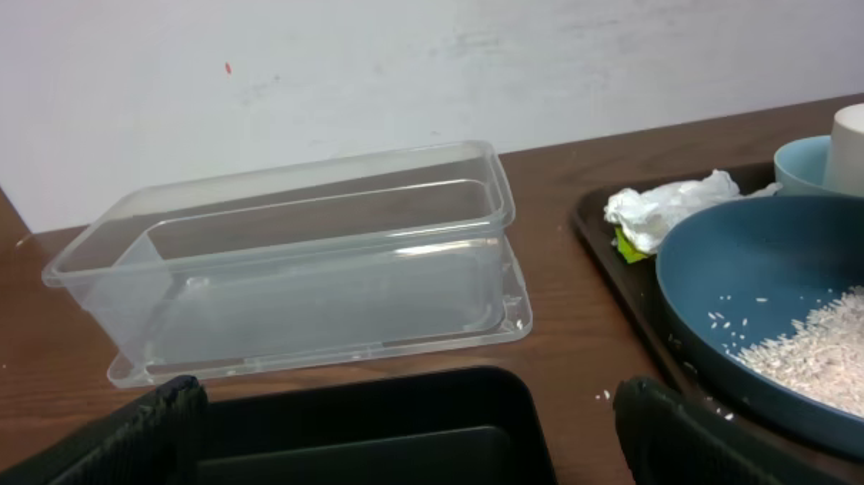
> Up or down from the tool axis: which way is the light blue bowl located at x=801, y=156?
Shift down.
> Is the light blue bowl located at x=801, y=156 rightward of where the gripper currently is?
yes
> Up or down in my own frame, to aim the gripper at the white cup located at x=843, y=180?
The gripper should go down.
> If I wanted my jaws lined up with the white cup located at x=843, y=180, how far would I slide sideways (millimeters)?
317 mm to the right.
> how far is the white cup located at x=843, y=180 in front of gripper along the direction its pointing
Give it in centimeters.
Something like 25.0 cm.
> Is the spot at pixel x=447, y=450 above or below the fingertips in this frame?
In the frame, the spot at pixel x=447, y=450 is below the fingertips.
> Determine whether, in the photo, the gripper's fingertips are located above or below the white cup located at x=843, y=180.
The gripper's fingertips appear below the white cup located at x=843, y=180 in the photo.
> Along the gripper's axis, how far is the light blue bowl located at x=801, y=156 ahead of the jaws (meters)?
Around 0.302 m to go.
